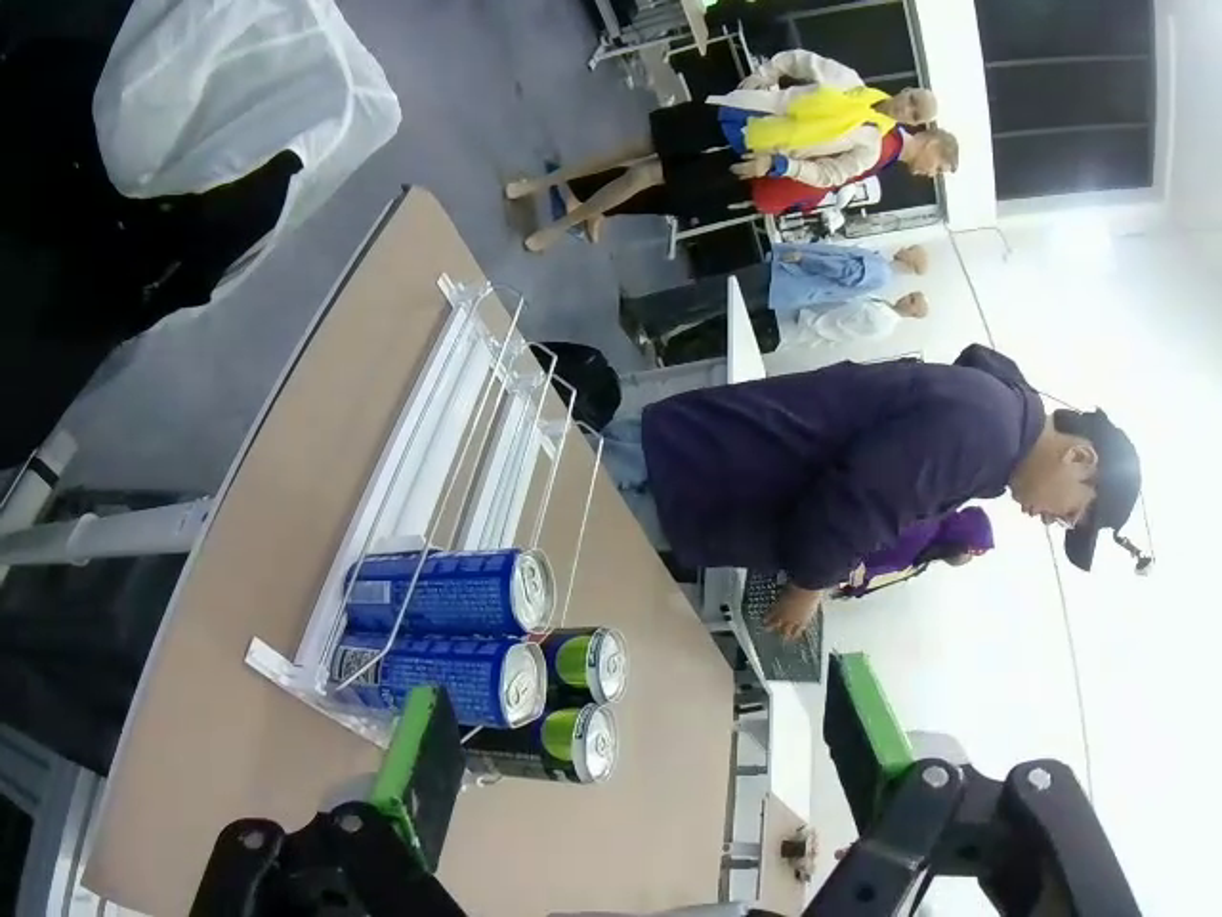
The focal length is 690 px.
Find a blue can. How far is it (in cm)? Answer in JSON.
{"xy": [499, 593], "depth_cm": 38.0}
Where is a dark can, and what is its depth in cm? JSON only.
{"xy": [587, 658], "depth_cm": 46.1}
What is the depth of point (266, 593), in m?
0.379
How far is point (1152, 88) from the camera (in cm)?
375.3
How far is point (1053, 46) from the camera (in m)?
3.784
